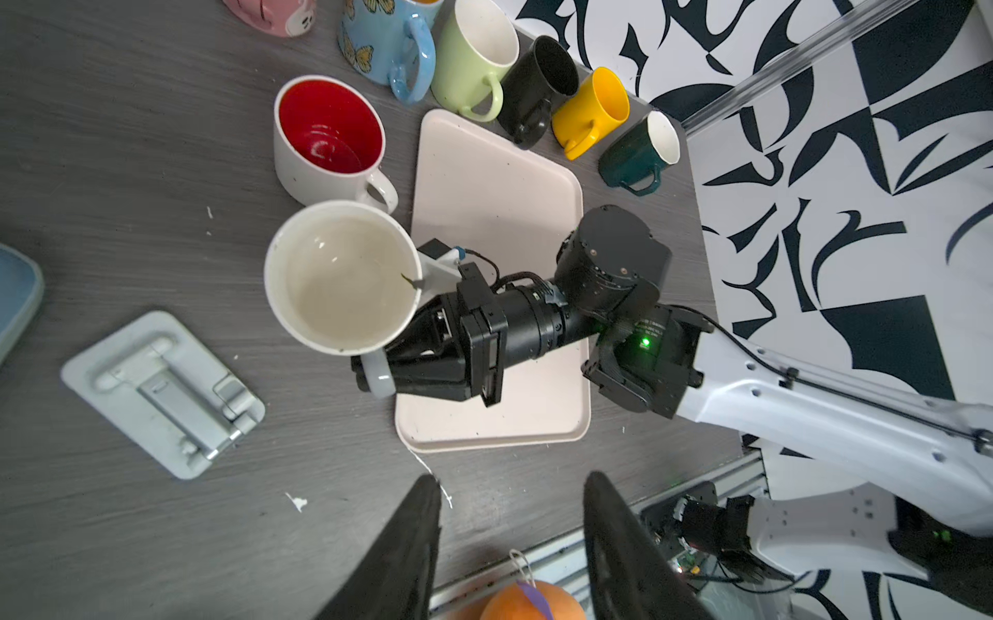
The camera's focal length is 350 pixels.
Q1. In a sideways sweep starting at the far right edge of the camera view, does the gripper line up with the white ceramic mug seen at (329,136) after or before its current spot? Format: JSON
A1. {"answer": "after"}

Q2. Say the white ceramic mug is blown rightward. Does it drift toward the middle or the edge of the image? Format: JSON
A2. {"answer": "the middle"}

